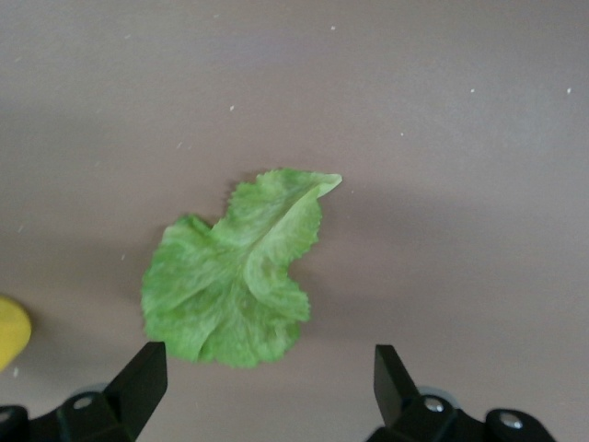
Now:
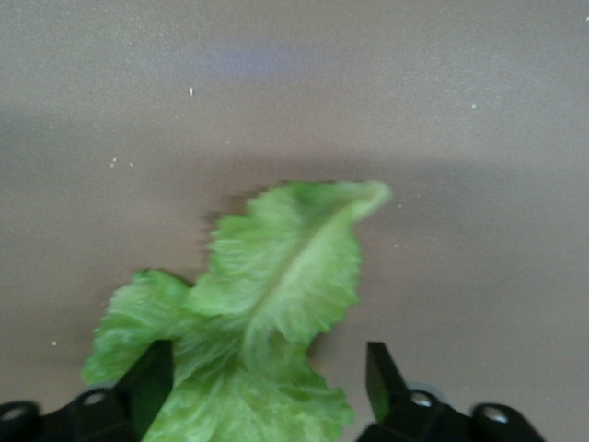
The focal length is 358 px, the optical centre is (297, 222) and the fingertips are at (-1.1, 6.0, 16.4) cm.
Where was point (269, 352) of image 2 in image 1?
[260, 273]
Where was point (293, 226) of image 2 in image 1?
[282, 195]
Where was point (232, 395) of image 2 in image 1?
[230, 304]
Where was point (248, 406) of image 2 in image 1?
[240, 312]
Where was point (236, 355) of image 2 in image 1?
[236, 278]
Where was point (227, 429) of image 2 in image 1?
[225, 326]
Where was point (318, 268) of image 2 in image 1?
[296, 221]
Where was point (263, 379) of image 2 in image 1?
[252, 295]
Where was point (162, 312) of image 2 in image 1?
[195, 241]
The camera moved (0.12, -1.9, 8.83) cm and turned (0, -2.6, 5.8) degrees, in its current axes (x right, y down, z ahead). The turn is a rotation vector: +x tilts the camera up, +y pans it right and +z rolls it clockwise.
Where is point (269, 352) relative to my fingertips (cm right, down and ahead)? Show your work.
Same point in image 1: (260, 273)
Lens distortion: small
With the camera's turn undone = (260, 273) rotated by (0, 2.6, -5.8) degrees = (282, 275)
Shift in y = 275 - 352 = -77 px
Pixels from centre = 275 - 222 = 53 px
Depth = (focal length × move down - pixels from centre × move ahead) / shift = (358 × (-1.9) - 53 × 8.83) / (-77) = (-680.2 - 467.99) / (-77) = -1148.19 / (-77) = 14.9 cm
Right of the camera = (x - centre x) × depth / focal length = (269 - 297) × 14.9 / 358 = -1.2 cm
Down from the camera = (y - centre y) × depth / focal length = (352 - 222) × 14.9 / 358 = 5.4 cm
Offset = (right, down, depth) - fingertips = (-1.2, 5.4, 14.9) - (-1.1, 6.0, 16.4) = (-0.1, -0.6, -1.5) cm
Is that point where the fingertips would close? yes
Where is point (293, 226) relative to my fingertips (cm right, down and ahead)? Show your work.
Same point in image 1: (282, 195)
Lens distortion: small
With the camera's turn undone = (282, 195) rotated by (0, 2.6, -5.8) degrees = (296, 196)
Shift in y = 196 - 226 = -30 px
Pixels from centre = 196 - 222 = -26 px
Depth = (focal length × move down - pixels from centre × move ahead) / shift = (358 × (-1.9) - (-26) × 8.83) / (-30) = (-680.2 - (-229.58)) / (-30) = -450.62 / (-30) = 15.0 cm
Right of the camera = (x - centre x) × depth / focal length = (293 - 297) × 15.0 / 358 = -0.2 cm
Down from the camera = (y - centre y) × depth / focal length = (226 - 222) × 15.0 / 358 = 0.2 cm
Offset = (right, down, depth) - fingertips = (-0.2, 0.2, 15.0) - (-1.1, 6.0, 16.4) = (0.9, -5.8, -1.4) cm
Is that point where the fingertips would close? no
